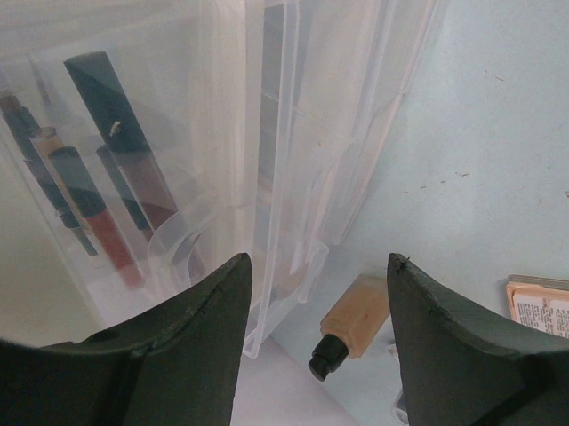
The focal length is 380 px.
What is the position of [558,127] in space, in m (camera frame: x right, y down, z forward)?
(0.139, -0.044, 0.180)

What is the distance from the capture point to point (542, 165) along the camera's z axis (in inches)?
7.65

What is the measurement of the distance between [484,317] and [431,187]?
183 millimetres

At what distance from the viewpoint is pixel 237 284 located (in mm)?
124

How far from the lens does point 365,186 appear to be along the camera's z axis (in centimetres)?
28.5

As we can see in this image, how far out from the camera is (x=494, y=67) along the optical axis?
7.30 inches

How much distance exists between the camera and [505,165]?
0.682 feet

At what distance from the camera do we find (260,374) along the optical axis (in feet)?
1.782

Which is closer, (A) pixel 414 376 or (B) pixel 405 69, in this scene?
(A) pixel 414 376

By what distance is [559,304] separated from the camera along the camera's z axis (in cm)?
22.0

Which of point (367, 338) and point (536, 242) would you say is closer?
point (536, 242)

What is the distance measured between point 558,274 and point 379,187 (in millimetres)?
130

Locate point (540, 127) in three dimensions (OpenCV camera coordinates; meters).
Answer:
(0.133, -0.045, 0.186)

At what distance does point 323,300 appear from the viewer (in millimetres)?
419

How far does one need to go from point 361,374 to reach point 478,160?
0.331m

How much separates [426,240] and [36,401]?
0.268 meters

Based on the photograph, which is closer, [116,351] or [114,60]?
[116,351]

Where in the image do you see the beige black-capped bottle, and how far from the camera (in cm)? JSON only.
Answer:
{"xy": [356, 317], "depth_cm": 30.6}
